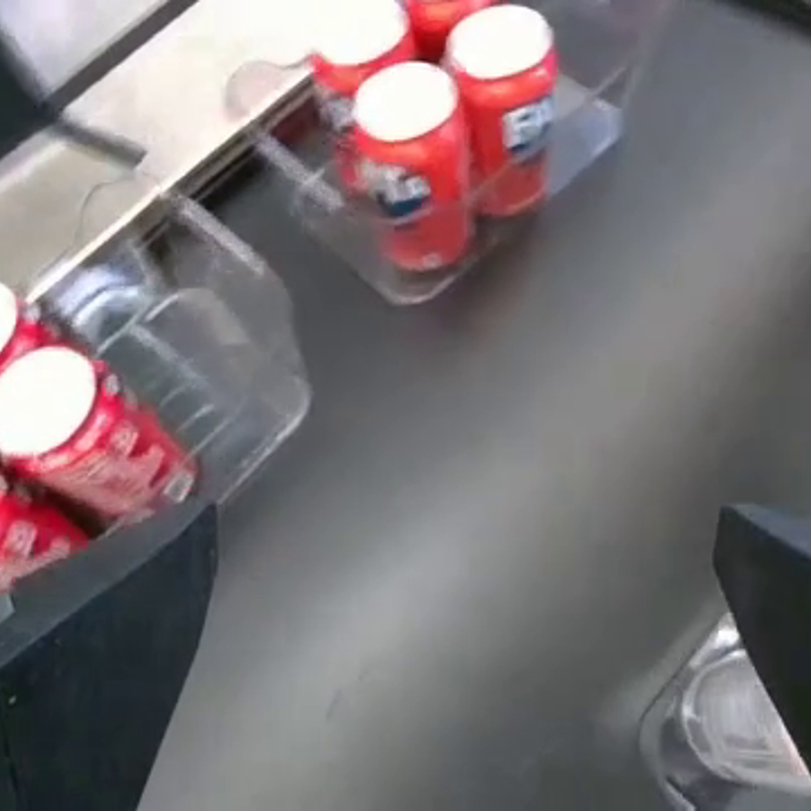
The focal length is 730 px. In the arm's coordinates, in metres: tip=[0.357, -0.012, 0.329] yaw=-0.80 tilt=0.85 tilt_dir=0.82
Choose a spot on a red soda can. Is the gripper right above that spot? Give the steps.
Red soda can: pixel (411, 136)
Spot straight below the gripper: (456, 734)
Offset right in the picture ≈ -0.016 m
Offset up in the picture ≈ 0.287 m
Picture right, in the arm's axes = (cos(yaw), sin(yaw)) = (cos(-0.80), sin(-0.80)) = (0.697, -0.717)
Picture up, in the arm's axes = (-sin(yaw), cos(yaw)) = (0.717, 0.697)
Move = offset right × picture right + offset up × picture up = -0.016 × (0.697, -0.717) + 0.287 × (0.717, 0.697) = (0.195, 0.212) m
Goal = tip + move = (0.357, -0.012) + (0.195, 0.212) = (0.552, 0.200) m
Length of the move = √(0.195² + 0.212²) = 0.288 m
Lined up (within 0.02 m)? 0.288 ≥ 0.02, so no
